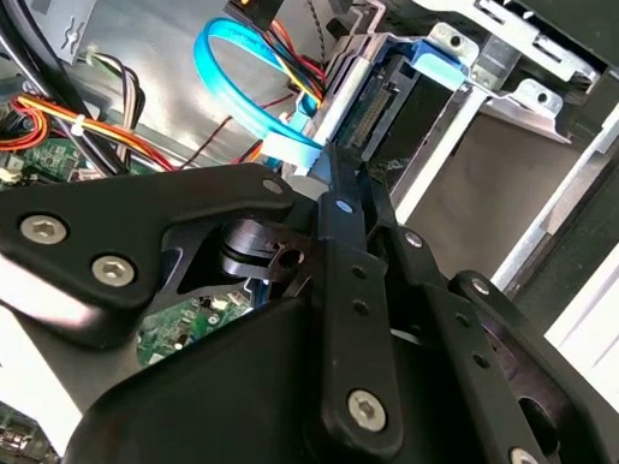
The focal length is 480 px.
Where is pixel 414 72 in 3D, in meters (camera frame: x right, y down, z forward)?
(0.035, -0.053, 0.156)

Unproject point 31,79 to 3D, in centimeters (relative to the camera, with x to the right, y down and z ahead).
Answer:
(-11.7, -6.4, 19.6)

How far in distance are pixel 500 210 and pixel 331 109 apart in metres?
0.102

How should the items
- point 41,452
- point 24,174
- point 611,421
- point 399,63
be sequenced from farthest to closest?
point 41,452 → point 24,174 → point 399,63 → point 611,421

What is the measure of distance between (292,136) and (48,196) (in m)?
0.085

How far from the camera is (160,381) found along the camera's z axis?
0.210ft

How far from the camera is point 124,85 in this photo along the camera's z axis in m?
0.244

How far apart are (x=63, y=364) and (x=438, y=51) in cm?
13.7

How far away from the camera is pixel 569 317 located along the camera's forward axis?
379mm

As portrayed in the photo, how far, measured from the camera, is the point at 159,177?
0.096 m

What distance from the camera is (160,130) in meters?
0.311

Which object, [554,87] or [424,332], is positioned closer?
[424,332]

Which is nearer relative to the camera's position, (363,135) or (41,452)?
(363,135)

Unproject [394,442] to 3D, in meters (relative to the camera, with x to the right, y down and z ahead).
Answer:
(0.011, 0.028, 0.063)

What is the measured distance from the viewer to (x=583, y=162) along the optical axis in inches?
6.15

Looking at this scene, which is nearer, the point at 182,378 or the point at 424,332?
the point at 182,378

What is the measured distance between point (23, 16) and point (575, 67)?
0.196 meters

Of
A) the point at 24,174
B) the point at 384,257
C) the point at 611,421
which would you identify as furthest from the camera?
the point at 24,174

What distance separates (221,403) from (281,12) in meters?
0.272

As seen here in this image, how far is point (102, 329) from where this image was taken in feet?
0.227

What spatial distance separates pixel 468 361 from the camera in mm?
81

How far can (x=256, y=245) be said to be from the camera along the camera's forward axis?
11.0 centimetres

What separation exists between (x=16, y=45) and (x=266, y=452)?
7.62 inches
